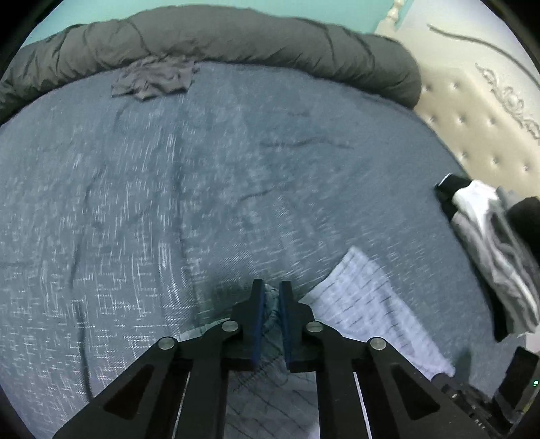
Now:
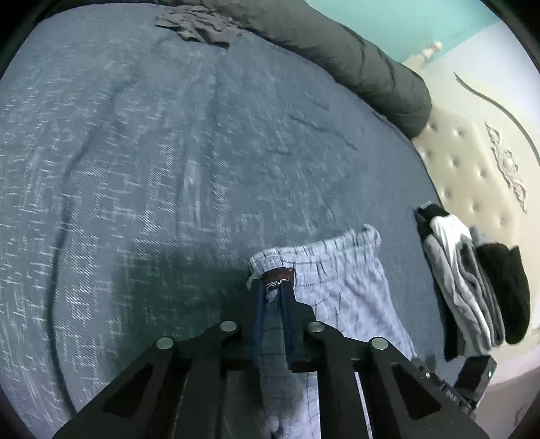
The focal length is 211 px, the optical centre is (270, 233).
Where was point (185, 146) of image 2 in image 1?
[154, 230]
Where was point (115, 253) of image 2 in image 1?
[123, 339]
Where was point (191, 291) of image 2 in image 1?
hidden
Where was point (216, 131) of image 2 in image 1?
[182, 199]
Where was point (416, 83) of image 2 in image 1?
[394, 49]
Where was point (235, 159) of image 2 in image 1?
[206, 223]
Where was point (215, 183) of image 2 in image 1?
[187, 258]
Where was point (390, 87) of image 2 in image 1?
[370, 64]
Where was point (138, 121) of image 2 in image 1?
[113, 214]
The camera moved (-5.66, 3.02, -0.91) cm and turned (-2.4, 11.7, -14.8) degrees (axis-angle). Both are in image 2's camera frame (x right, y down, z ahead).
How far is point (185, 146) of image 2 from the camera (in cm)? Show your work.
In image 1: (154, 230)
Lens distortion: too large to triangulate
Depth by eye ≈ 15.0 cm
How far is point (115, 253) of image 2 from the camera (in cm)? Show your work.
In image 1: (123, 339)
Lens distortion: too large to triangulate
Depth by eye ≈ 9.8 cm
